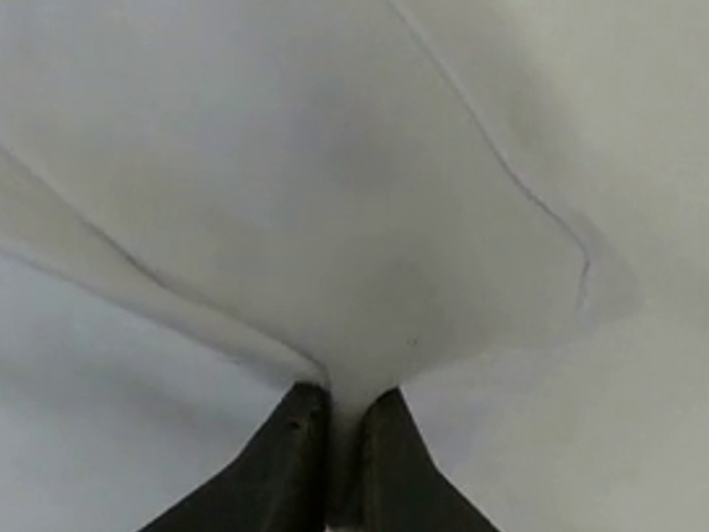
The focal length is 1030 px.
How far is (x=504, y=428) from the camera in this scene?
23.1 centimetres

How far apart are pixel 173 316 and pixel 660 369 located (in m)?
0.12

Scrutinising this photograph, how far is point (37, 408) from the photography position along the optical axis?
196 millimetres

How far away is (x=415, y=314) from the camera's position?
21.0 cm

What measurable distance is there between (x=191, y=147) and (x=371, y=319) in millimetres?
50

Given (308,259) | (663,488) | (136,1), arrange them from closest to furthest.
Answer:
(136,1) < (308,259) < (663,488)

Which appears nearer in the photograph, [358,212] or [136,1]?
[136,1]

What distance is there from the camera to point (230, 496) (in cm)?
9.8

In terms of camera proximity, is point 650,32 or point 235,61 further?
point 650,32

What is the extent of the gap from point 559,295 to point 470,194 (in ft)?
0.11

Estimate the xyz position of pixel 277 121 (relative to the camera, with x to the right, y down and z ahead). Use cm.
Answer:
(-1.4, -2.7, 19.2)

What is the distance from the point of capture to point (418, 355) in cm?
21.2

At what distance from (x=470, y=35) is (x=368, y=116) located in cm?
2.7

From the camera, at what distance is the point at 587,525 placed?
0.25 meters

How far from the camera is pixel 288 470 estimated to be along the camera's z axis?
0.345 feet

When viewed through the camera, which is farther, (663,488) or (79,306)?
(663,488)

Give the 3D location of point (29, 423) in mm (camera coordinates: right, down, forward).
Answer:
(-62, 30, 197)

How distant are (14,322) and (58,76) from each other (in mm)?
45

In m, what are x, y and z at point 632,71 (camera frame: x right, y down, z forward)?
(0.060, -0.042, 0.219)

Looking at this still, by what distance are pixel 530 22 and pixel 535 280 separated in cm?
5.4

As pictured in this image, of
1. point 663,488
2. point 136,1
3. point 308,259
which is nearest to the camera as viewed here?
point 136,1

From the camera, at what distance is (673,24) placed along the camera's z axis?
219 mm

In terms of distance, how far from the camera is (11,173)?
0.596ft
